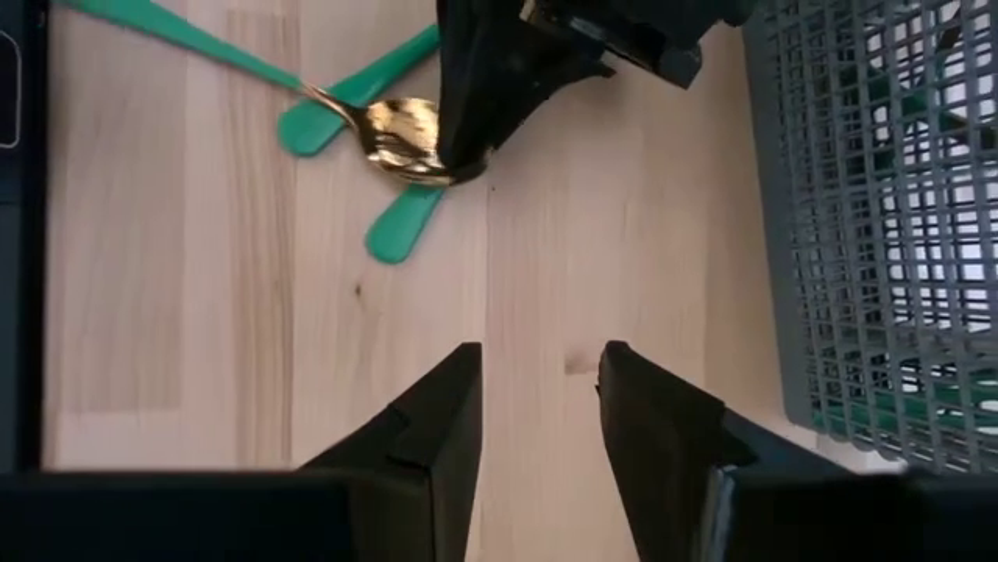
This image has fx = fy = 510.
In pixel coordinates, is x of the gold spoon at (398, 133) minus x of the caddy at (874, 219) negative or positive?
negative
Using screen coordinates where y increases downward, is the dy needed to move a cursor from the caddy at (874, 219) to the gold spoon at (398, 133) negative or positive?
negative
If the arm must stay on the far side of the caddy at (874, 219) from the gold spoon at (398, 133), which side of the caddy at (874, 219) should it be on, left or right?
right
